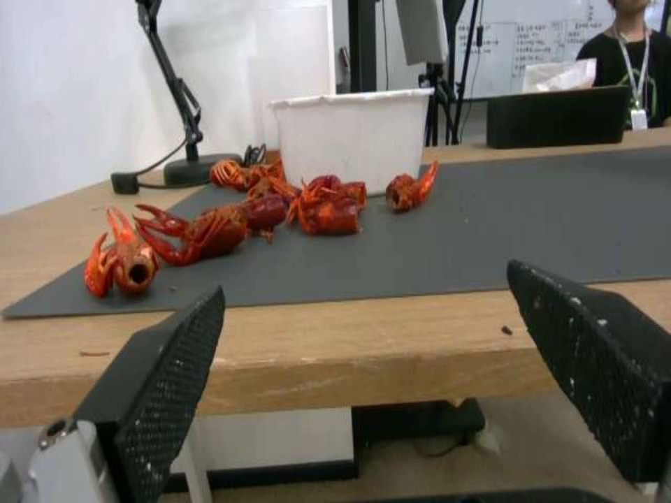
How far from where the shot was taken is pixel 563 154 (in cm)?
56.3

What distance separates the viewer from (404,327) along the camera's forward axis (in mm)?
182

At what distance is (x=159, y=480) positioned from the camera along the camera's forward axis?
0.079m

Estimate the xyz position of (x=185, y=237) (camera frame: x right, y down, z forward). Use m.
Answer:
(-0.120, -0.011, 0.277)

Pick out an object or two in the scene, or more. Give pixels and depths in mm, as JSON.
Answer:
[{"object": "round white bowl", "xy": [354, 136], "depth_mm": 381}]

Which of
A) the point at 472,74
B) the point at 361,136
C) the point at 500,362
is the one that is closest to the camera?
the point at 500,362

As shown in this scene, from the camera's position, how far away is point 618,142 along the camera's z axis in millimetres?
633

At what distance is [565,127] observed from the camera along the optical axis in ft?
2.105

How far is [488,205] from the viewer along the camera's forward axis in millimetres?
352

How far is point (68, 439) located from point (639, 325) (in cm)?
11.9

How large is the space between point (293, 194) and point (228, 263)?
0.505 ft

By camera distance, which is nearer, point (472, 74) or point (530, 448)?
point (530, 448)

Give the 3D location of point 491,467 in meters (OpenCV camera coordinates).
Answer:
(0.468, 0.470, 1.016)

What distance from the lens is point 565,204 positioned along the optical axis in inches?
13.24

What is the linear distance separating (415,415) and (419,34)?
3.528 feet

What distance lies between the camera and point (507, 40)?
91.31 inches

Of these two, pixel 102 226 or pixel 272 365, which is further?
pixel 102 226

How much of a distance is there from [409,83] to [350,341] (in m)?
2.530
